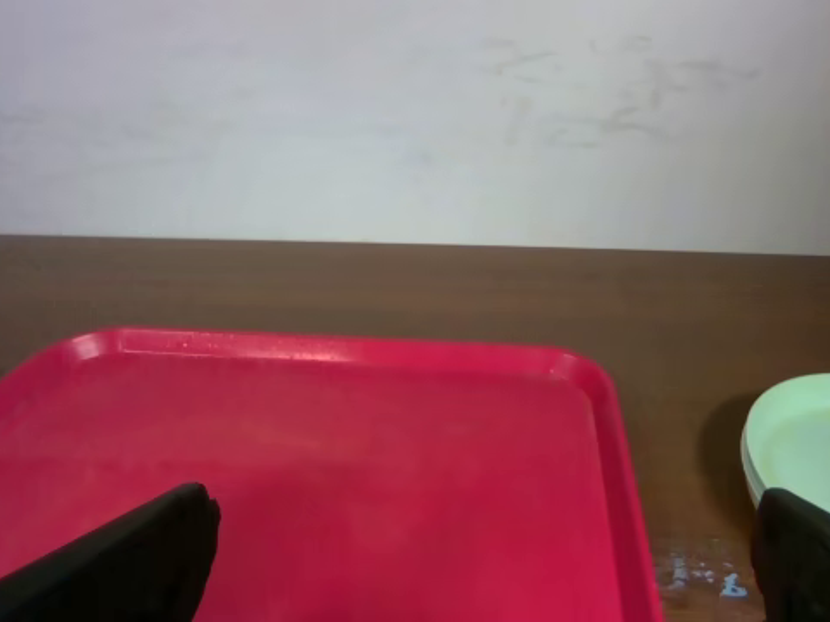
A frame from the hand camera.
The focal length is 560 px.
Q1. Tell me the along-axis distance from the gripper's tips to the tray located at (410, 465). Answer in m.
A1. The tray located at (410, 465) is 0.192m ahead.

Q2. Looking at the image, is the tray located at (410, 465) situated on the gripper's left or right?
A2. I'd say left.

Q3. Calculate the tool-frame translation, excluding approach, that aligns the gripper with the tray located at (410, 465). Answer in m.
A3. It's 0.043m to the left and 0.152m down in the gripper's frame.

